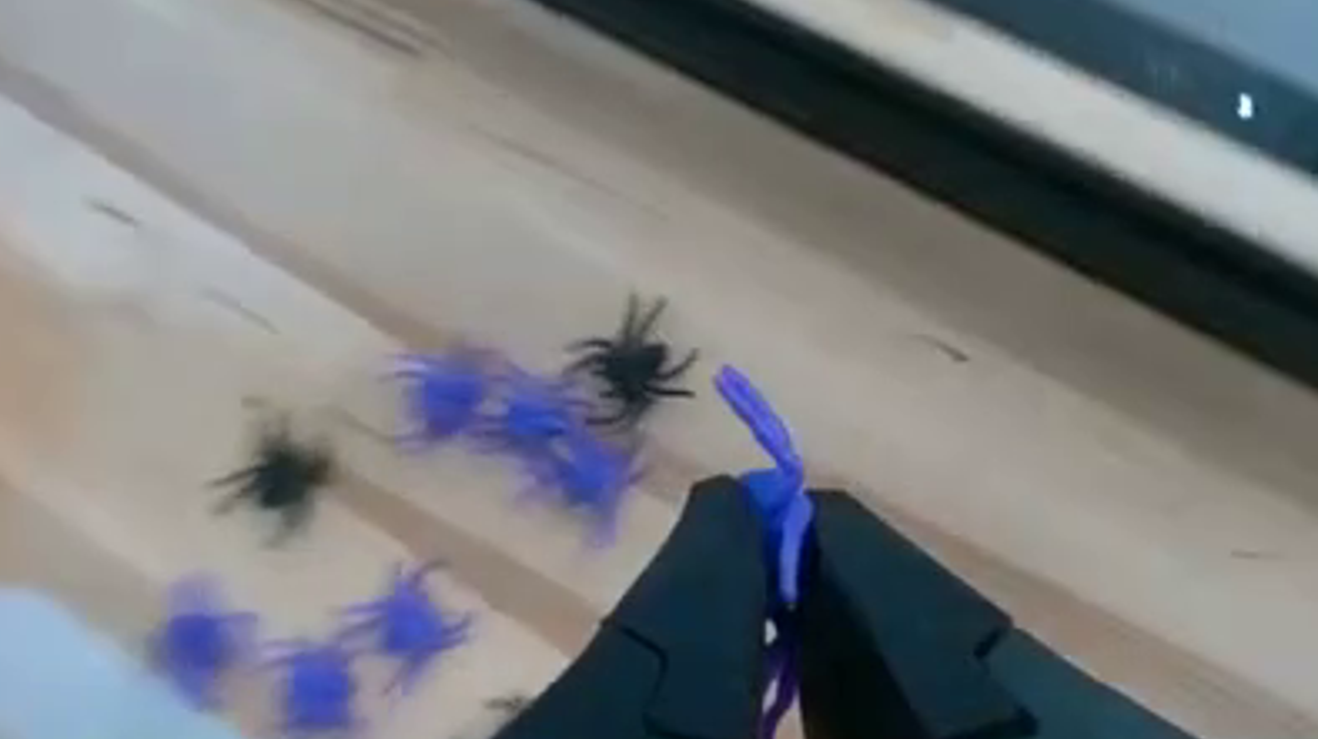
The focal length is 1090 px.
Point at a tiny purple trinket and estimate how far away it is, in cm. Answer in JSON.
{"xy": [316, 703], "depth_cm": 27.1}
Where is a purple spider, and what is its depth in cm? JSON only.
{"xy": [205, 637], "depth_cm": 27.9}
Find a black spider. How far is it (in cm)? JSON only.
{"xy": [627, 366], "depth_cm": 27.2}
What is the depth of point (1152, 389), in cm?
25.0
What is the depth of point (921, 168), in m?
0.26
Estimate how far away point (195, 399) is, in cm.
29.0
